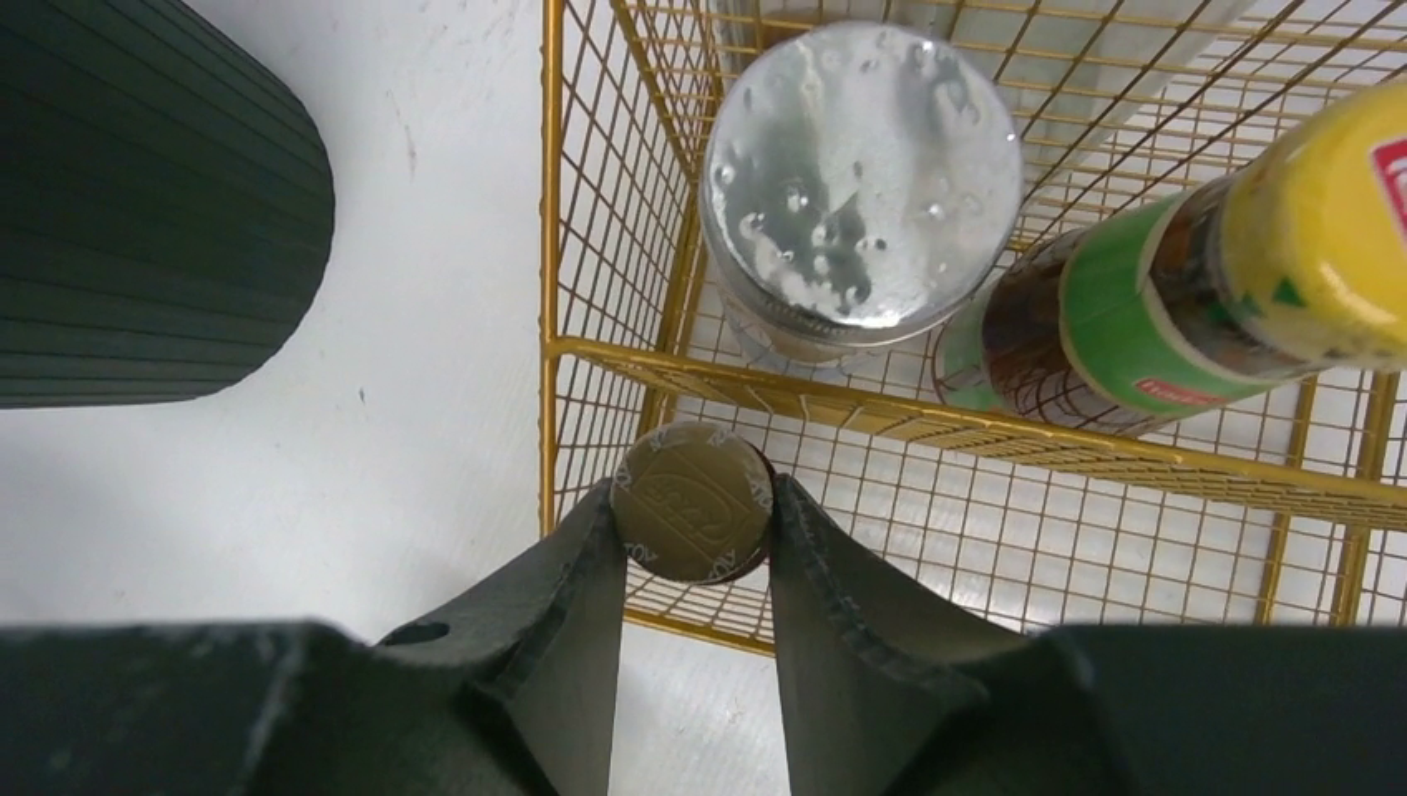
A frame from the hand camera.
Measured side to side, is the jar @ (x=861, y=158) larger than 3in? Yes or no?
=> No.
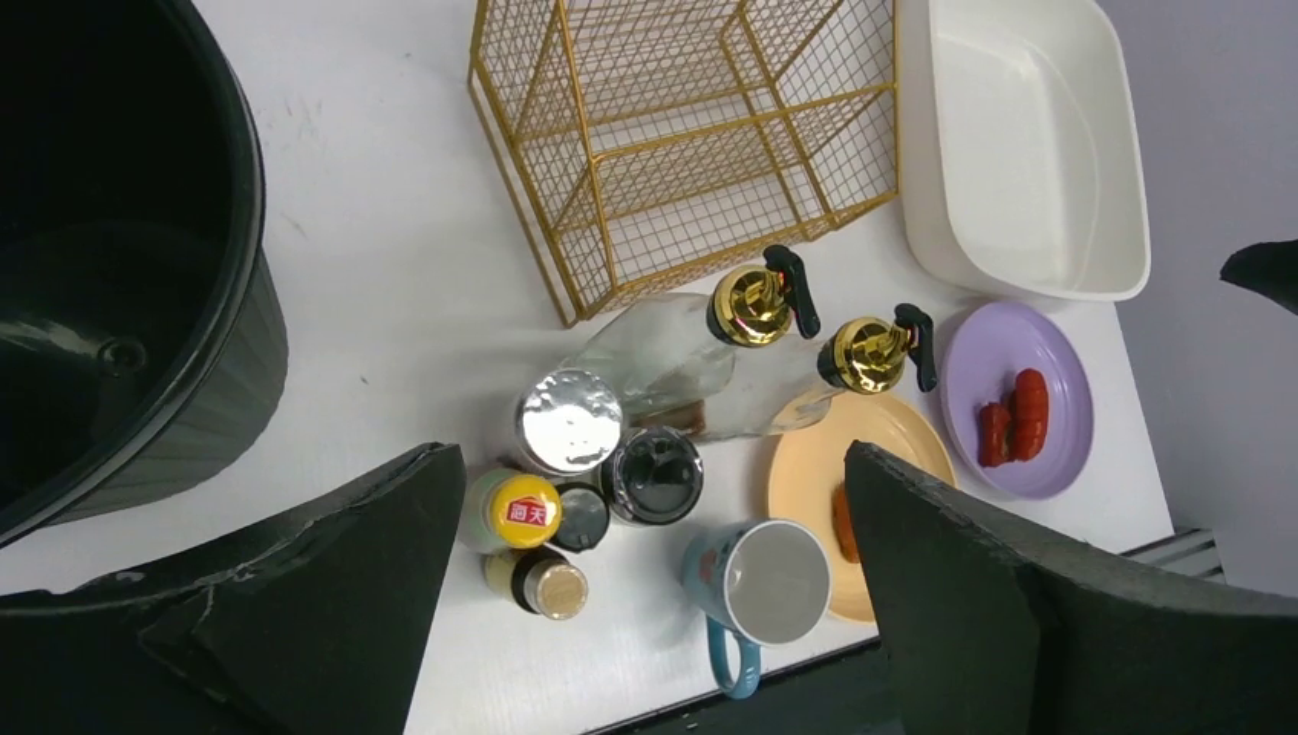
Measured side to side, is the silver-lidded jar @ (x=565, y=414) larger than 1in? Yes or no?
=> Yes.
